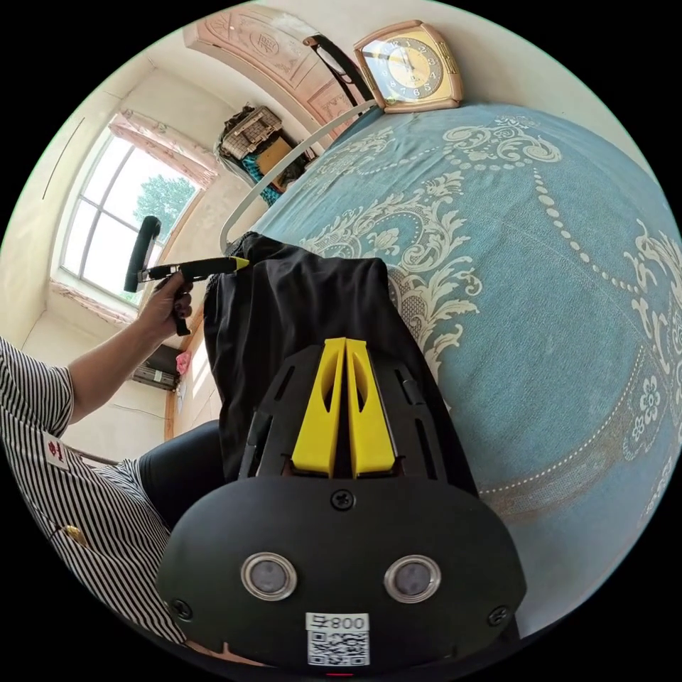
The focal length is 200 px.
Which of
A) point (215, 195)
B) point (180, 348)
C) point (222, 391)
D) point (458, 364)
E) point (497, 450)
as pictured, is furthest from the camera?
point (180, 348)

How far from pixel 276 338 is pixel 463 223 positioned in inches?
12.40

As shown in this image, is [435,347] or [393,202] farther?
[393,202]

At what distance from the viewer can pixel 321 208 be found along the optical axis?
1.409 feet

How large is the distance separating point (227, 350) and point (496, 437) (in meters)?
0.447

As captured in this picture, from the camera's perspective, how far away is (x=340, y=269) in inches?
10.23

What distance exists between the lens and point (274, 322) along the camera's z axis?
1.049ft

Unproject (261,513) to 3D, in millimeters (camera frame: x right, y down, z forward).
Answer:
(-21, 45, 40)

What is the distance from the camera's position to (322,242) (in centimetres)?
36.4

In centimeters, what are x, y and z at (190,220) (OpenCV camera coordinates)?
(-228.8, -192.9, 217.0)

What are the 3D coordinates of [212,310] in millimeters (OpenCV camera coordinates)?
(-331, -94, 453)

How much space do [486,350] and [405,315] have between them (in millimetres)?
94

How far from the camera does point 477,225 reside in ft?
0.605

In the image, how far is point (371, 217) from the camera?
0.303 m

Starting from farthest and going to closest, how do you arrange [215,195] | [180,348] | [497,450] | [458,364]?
[180,348]
[215,195]
[458,364]
[497,450]

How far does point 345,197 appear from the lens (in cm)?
38.5

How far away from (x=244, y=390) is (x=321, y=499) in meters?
0.313

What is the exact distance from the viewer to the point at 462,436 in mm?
141

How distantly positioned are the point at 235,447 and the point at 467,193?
0.536 meters

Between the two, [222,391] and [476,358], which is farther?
[222,391]

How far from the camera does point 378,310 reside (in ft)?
0.663

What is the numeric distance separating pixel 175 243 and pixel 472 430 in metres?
3.878

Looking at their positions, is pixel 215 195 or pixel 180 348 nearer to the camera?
pixel 215 195
